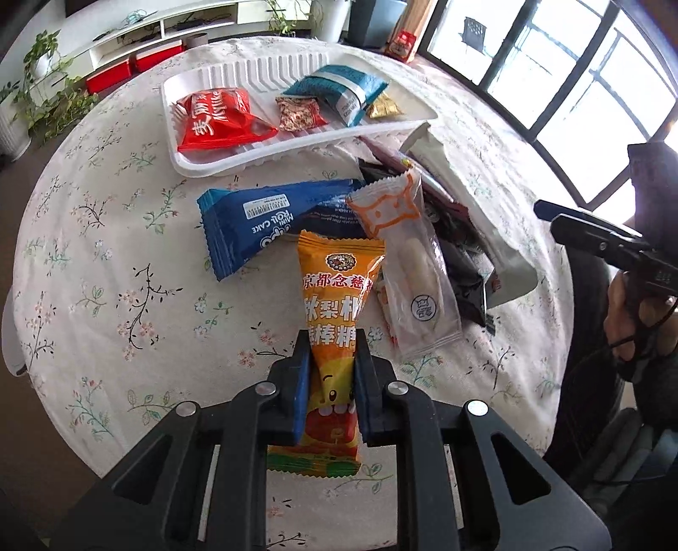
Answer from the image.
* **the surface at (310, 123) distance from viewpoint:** 0.214 m
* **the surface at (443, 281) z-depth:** 0.151 m
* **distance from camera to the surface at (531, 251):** 0.226 m
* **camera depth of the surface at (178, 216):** 0.172 m
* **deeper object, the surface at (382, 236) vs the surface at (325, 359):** the surface at (382, 236)
